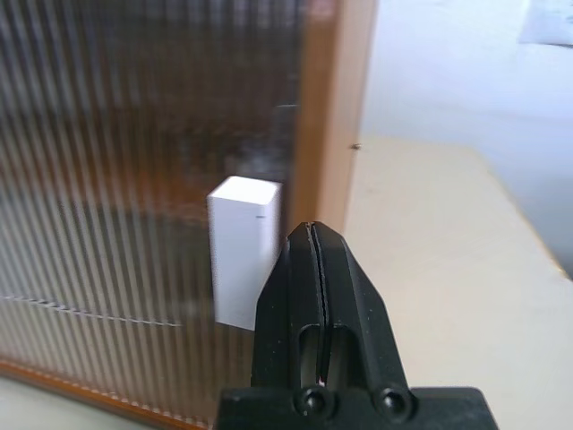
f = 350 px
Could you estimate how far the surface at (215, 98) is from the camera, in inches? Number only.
4.7

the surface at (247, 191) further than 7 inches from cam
no

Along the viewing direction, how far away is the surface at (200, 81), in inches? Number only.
4.6

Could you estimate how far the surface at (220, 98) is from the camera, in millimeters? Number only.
118

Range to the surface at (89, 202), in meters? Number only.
0.154

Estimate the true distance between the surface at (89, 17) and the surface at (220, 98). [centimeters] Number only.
5.3

